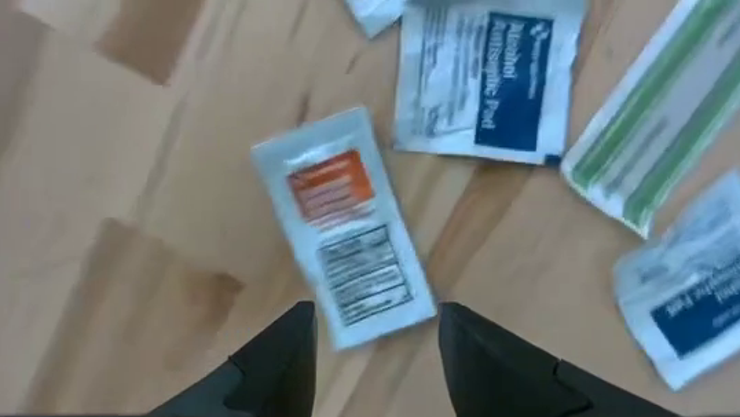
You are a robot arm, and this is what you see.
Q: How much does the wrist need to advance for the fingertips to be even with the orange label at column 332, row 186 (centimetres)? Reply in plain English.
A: Only counting the approach direction, the orange label at column 332, row 186 is forward of the fingertip plane by 3.6 centimetres.
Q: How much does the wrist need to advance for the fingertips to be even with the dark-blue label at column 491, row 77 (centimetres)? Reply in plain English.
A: Only counting the approach direction, the dark-blue label at column 491, row 77 is forward of the fingertip plane by 4.3 centimetres.
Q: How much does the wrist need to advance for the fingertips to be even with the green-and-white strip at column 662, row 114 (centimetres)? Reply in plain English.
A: Only counting the approach direction, the green-and-white strip at column 662, row 114 is forward of the fingertip plane by 4.5 centimetres.
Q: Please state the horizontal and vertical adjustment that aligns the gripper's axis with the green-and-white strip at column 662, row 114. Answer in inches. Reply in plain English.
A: Aligning the claw with the green-and-white strip at column 662, row 114 in the gripper frame takes 3.5 inches to the right and 1.9 inches up.
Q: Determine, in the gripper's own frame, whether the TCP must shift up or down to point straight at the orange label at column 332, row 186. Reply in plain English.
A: For pointing at the orange label at column 332, row 186, the required vertical shift in the gripper's own frame is up.
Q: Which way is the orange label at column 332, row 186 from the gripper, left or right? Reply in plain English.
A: The lateral correction needed for the orange label at column 332, row 186 is to the left.
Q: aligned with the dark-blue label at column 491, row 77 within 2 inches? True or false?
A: False.
